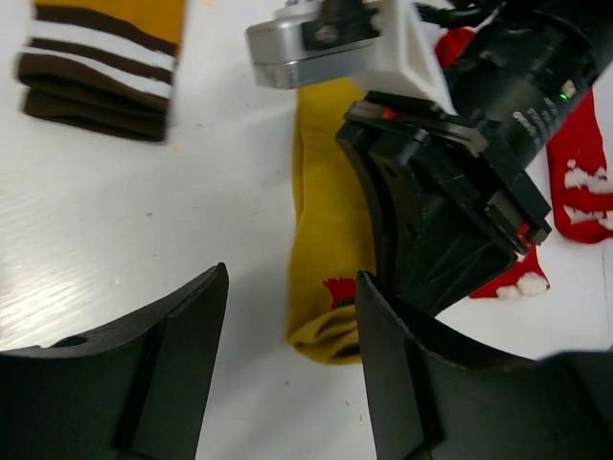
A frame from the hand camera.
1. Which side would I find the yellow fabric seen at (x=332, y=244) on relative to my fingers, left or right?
right
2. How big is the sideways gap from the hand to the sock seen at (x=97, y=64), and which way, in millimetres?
111 left
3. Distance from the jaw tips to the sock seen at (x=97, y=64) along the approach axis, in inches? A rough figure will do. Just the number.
5
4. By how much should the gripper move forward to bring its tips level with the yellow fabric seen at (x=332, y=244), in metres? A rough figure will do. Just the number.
0.06
